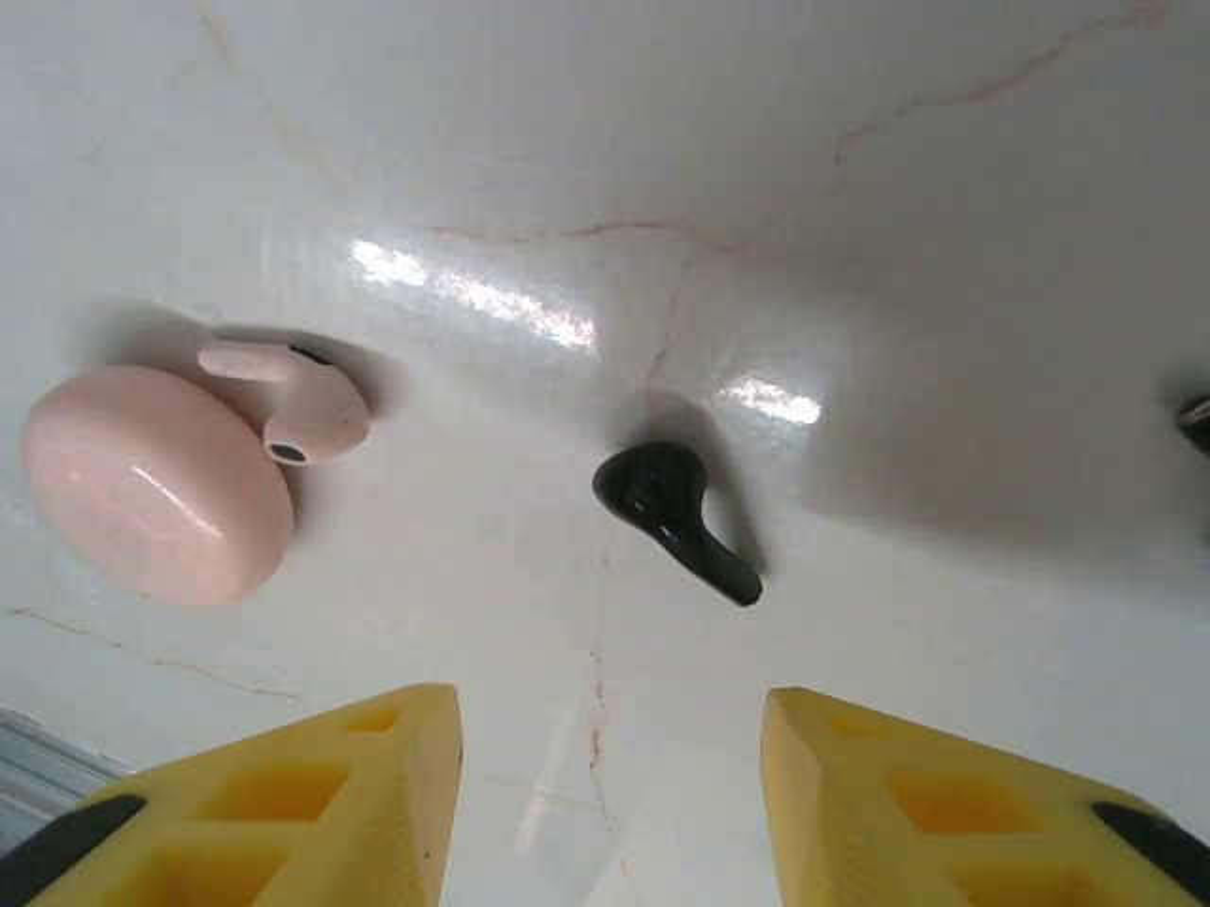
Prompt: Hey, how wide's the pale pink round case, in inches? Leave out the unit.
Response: 1.8

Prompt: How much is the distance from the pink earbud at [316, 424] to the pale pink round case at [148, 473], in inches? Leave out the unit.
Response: 1.3

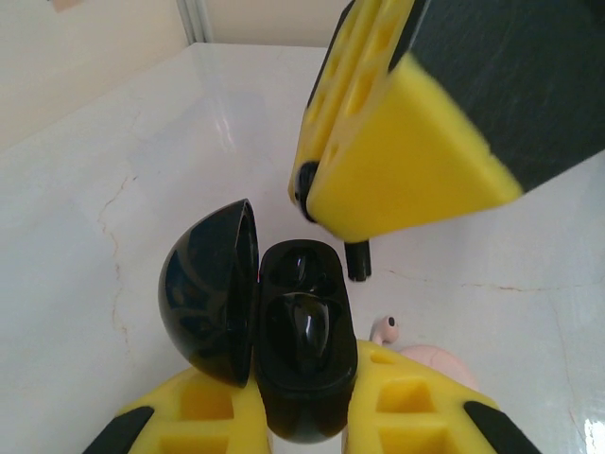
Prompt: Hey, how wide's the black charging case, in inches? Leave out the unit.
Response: 1.9

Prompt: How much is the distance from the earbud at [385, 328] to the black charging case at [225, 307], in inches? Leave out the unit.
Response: 6.7

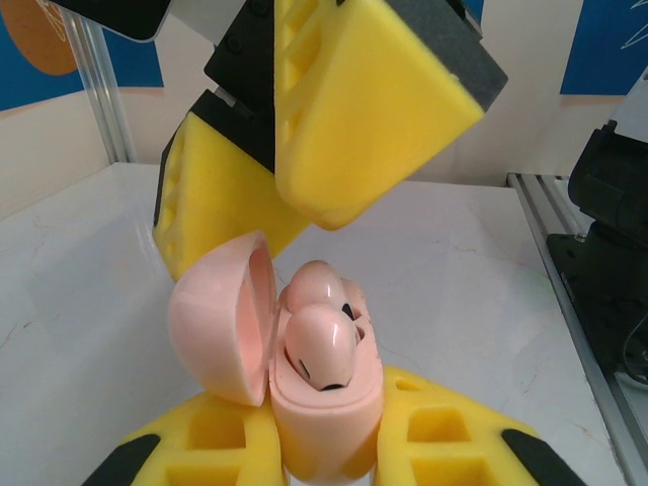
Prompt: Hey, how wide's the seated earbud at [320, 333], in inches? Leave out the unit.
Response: 0.5

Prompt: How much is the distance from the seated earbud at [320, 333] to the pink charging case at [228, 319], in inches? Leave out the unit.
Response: 0.6

